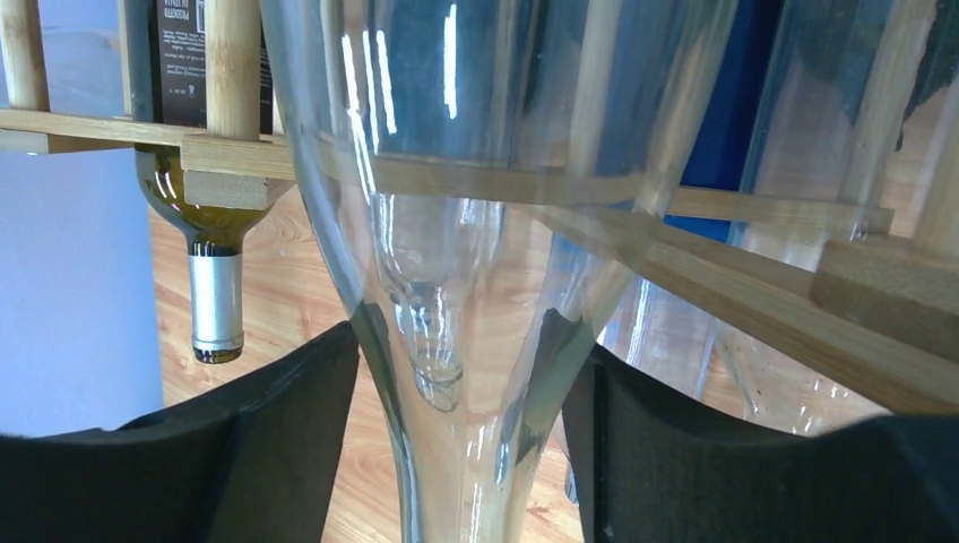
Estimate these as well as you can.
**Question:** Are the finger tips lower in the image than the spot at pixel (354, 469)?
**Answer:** no

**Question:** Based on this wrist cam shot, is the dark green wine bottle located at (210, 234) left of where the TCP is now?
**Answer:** yes

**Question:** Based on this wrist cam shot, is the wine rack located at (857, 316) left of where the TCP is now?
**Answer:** no

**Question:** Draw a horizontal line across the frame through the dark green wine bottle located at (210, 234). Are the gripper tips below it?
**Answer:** yes

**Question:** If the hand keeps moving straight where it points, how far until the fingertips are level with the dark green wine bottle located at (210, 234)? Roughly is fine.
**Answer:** 0.11 meters

